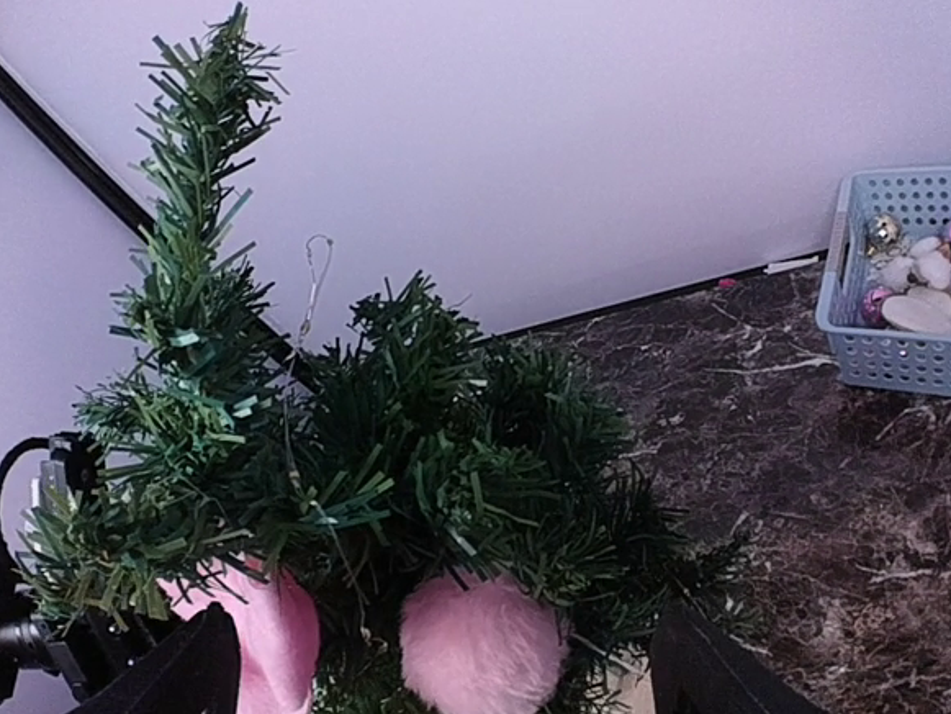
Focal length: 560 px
Carrying the round pink pompom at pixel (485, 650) to the basket at pixel (910, 356) means a horizontal move to the right in the frame.
the basket at pixel (910, 356) is the destination; in depth from the camera, the round pink pompom goes farther
